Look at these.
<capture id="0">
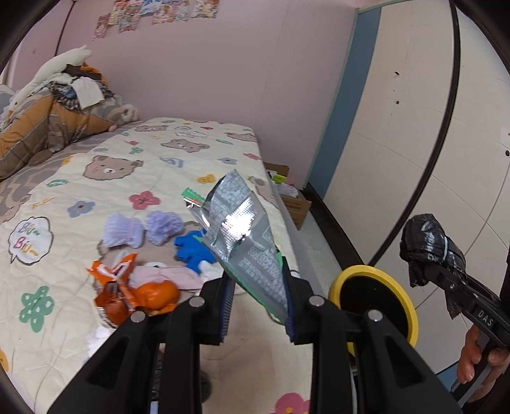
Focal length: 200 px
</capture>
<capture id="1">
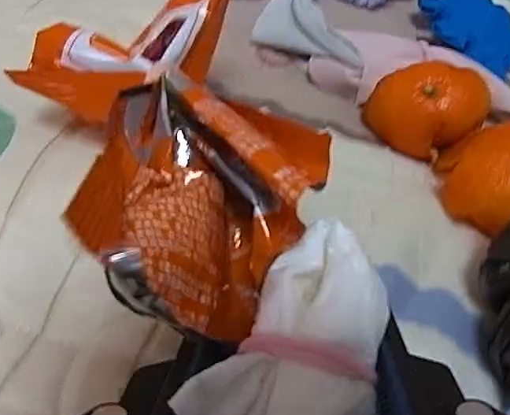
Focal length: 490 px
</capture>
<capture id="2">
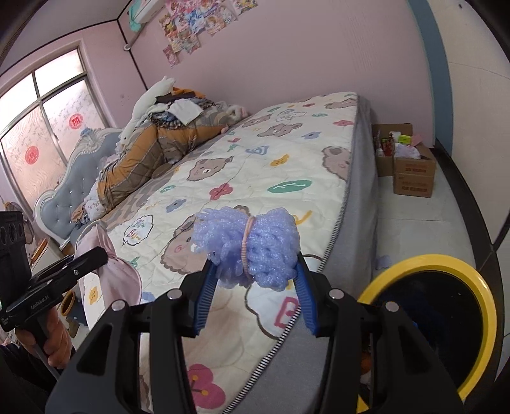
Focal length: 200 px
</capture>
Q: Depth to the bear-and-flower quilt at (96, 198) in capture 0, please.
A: Approx. 15.3 in.
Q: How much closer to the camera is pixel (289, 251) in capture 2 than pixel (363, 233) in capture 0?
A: 37.7 in.
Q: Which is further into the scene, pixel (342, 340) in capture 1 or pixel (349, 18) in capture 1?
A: Pixel (349, 18) in capture 1.
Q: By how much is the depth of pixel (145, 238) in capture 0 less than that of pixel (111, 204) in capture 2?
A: 31.0 in.
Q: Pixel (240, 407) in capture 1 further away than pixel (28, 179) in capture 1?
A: Nope.
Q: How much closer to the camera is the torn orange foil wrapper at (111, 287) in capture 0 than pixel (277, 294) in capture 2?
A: 2.5 in.
